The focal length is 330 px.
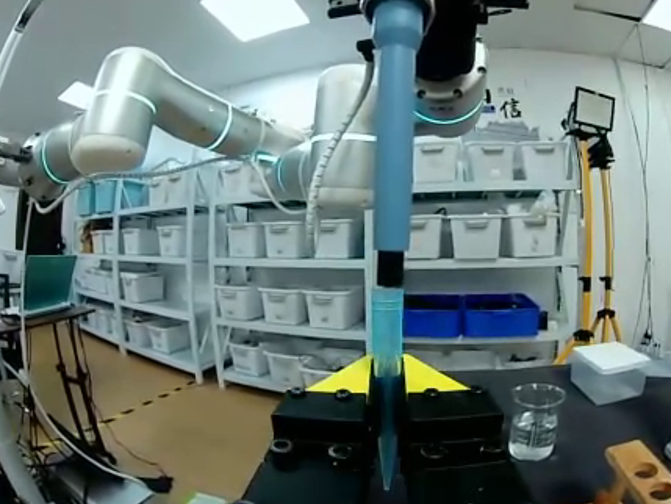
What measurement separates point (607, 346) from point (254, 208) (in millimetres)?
2567

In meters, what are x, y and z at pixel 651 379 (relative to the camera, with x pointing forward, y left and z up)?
(0.345, -0.542, -0.242)

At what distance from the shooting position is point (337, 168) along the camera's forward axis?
0.348 meters

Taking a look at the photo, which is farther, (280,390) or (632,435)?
(280,390)

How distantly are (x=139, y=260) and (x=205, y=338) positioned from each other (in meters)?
0.906

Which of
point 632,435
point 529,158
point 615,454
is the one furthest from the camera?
point 529,158

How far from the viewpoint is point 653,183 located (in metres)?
1.585

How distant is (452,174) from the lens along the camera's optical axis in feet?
5.564

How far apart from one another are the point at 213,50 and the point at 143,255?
1829mm

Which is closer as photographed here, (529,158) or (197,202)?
(529,158)

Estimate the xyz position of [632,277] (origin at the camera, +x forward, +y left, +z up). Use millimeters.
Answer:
(1662, -2123, -221)

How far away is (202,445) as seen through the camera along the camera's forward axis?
144.6 centimetres

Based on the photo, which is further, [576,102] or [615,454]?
[576,102]

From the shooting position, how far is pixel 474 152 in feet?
5.446

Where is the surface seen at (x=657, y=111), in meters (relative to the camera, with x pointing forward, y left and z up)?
(1.520, -2.577, 1.153)

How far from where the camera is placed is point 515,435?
0.298m

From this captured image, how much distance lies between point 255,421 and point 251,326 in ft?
2.059

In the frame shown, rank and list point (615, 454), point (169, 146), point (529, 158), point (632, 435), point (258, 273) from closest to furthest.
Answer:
point (615, 454)
point (632, 435)
point (529, 158)
point (258, 273)
point (169, 146)

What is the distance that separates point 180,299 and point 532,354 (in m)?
3.067

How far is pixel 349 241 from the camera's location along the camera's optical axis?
194.4 centimetres

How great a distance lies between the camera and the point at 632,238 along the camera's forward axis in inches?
65.58

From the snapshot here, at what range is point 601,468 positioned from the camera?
21.3 cm

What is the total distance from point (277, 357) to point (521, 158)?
192.8 cm
